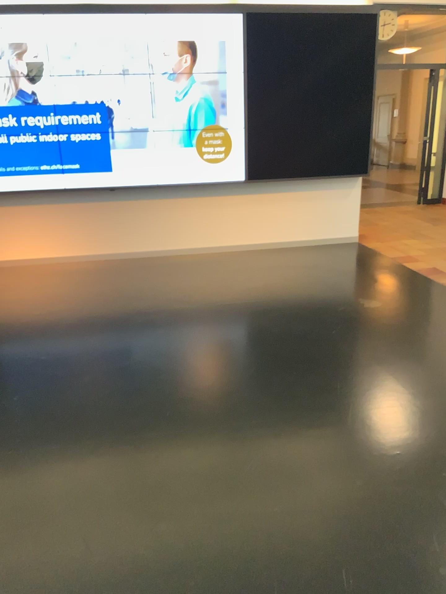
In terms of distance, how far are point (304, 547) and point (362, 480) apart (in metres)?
0.48

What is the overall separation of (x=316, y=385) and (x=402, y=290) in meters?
2.08

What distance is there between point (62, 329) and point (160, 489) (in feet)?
6.97

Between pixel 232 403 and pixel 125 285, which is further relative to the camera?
pixel 125 285

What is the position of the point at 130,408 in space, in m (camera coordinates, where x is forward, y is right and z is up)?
(2.82, -0.52, -0.67)

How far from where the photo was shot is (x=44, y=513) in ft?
6.81

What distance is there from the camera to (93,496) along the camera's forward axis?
2.16 metres

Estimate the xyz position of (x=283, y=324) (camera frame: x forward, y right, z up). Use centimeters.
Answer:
(394, 49, -27)

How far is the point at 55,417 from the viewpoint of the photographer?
9.03 feet

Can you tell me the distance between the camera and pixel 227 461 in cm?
236

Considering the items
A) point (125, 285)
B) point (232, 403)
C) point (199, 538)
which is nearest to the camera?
point (199, 538)

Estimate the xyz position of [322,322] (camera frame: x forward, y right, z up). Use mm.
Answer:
(3973, 805, -256)

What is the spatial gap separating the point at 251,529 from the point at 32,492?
38.6 inches

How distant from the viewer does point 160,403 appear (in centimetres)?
286

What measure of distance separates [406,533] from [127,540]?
42.4 inches

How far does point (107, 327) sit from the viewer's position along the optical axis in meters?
3.99

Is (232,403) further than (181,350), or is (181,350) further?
(181,350)

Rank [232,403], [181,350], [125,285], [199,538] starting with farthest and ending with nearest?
[125,285], [181,350], [232,403], [199,538]

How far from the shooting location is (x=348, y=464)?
7.61 ft

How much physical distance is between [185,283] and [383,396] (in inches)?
100

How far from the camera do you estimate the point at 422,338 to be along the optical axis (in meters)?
3.64

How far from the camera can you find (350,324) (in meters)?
3.92
